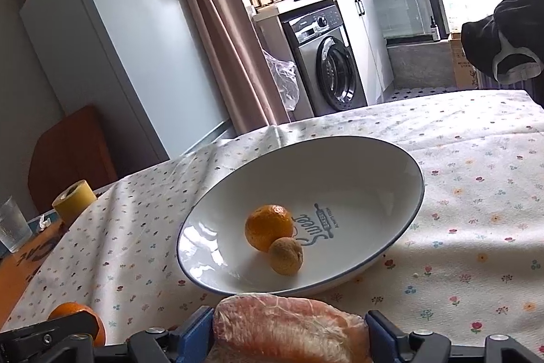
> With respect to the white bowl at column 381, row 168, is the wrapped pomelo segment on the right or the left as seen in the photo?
Left.
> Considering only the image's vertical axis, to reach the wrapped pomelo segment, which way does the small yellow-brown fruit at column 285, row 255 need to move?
Down.
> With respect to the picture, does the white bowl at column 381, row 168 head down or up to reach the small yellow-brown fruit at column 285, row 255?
Down.
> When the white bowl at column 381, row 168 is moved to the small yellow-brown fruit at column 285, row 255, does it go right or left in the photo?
Left.
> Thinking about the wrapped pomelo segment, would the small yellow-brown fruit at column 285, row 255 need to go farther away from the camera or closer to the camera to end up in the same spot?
Closer.
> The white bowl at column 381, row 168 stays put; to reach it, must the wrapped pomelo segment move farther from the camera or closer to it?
Farther.
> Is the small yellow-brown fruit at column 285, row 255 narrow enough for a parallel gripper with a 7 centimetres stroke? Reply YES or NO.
YES.
